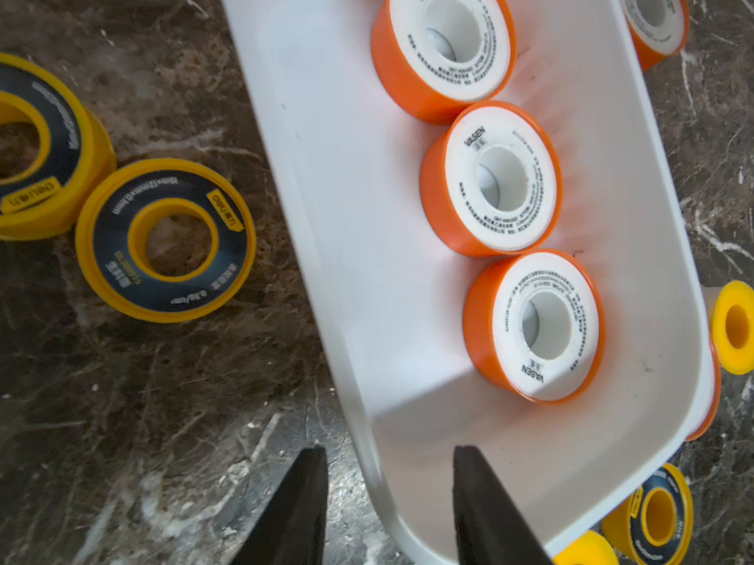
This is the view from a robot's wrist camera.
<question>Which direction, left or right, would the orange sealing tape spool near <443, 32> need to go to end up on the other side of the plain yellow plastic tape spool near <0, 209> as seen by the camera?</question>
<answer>left</answer>
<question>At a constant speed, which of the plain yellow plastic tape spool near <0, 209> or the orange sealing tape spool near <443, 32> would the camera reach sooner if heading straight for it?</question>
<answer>the plain yellow plastic tape spool</answer>
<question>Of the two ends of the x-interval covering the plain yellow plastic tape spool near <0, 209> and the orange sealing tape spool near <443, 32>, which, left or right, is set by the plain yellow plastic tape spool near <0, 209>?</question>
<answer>left</answer>
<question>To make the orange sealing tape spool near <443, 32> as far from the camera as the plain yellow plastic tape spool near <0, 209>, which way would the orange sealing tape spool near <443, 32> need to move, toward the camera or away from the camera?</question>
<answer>toward the camera</answer>
